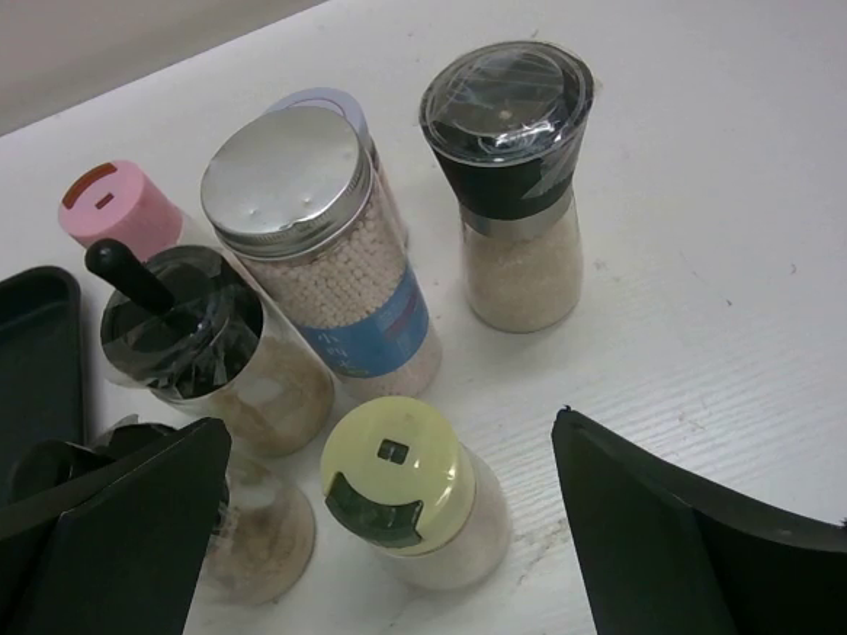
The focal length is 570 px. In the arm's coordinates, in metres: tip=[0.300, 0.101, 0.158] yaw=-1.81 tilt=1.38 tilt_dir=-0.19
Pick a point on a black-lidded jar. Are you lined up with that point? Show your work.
Black-lidded jar: pixel (503, 115)
Going straight down, the gripper lands at: (419, 465)
Error right in the picture ~ 0.039 m
Error up in the picture ~ 0.114 m
Picture right, in the arm's axes = (cos(yaw), sin(yaw)) = (cos(-1.81), sin(-1.81)) = (-0.237, -0.972)
Picture up, in the arm's axes = (-sin(yaw), cos(yaw)) = (0.972, -0.237)
Move = error right * picture right + error up * picture up = 0.039 * (-0.237, -0.972) + 0.114 * (0.972, -0.237) = (0.102, -0.065) m
Goal = tip + move = (0.300, 0.101) + (0.102, -0.065) = (0.402, 0.036) m
Distance to move = sqrt(0.102**2 + (-0.065)**2) = 0.121 m
Lined up (within 0.02 m)? 0.121 >= 0.02, so no
